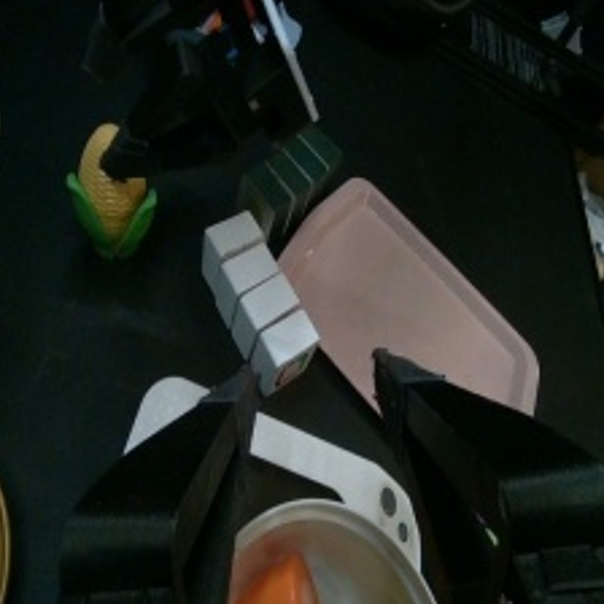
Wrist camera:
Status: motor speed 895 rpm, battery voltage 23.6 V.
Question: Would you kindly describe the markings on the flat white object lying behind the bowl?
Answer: It has two dark round spots near one end, one larger than the other.

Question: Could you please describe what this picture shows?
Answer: A dark tabletop seen past two black gripper fingers holds several toy-like and kitchen items, with a pale bowl containing something orange in the foreground and another dark mechanical device near the top.

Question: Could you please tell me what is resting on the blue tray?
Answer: The tray is actually pale pink rather than blue, and it looks empty.

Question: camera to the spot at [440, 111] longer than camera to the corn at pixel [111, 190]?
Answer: Yes.

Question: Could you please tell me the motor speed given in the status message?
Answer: The motor speed is 895 rpm.

